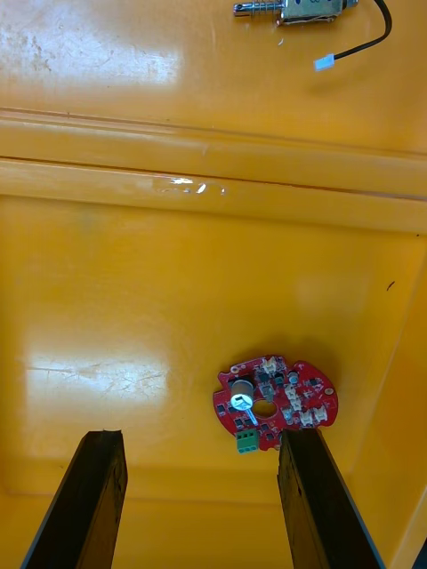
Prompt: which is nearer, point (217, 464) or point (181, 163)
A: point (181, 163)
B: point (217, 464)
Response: A

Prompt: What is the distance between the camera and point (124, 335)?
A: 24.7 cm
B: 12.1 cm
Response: A

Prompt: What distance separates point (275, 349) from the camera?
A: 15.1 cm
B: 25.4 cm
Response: B

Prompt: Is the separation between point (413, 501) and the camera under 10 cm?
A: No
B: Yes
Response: A

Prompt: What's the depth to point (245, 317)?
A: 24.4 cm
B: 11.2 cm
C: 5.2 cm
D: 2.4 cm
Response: A

